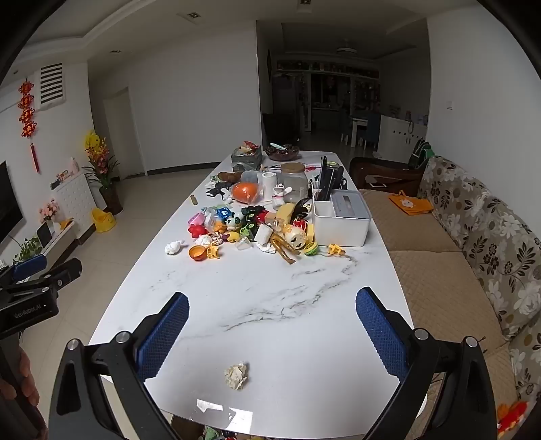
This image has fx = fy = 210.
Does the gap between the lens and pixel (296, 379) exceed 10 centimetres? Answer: Yes.
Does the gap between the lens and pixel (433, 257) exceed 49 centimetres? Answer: Yes.
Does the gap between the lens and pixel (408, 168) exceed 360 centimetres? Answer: No.
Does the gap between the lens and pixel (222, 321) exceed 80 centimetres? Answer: No.
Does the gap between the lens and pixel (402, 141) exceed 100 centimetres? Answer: Yes.
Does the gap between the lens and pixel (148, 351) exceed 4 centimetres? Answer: Yes.
